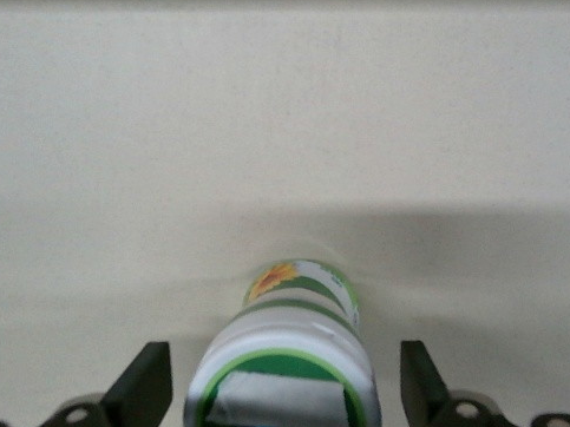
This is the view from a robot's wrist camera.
Out of pixel column 473, row 267 and pixel column 95, row 416, which one is the farther away?
=> pixel column 473, row 267
In three-dimensional space, how far apart are pixel column 505, row 202 and pixel column 335, row 97? A rough figure will do.
=> About 3 in apart.
I need to know: is pixel column 335, row 97 over 3 in from the camera? Reply YES or NO.
=> YES
